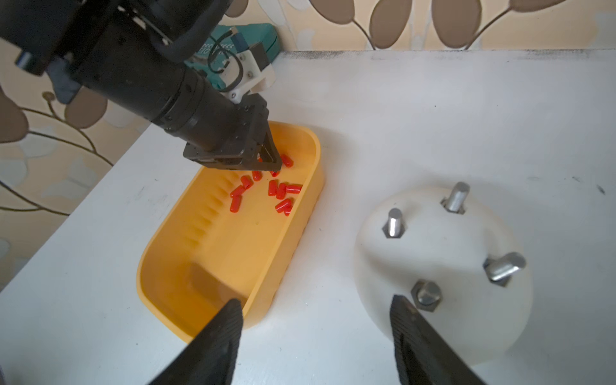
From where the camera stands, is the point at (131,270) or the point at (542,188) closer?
The point at (542,188) is the nearer one.
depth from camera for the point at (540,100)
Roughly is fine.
It's about 280 mm away.
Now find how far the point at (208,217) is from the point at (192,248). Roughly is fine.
Around 46 mm.
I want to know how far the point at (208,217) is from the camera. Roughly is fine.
Around 323 mm.
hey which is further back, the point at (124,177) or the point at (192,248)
The point at (124,177), I'd say.
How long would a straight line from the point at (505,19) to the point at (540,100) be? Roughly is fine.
141 mm or so.
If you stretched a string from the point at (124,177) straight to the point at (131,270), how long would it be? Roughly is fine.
~226 mm
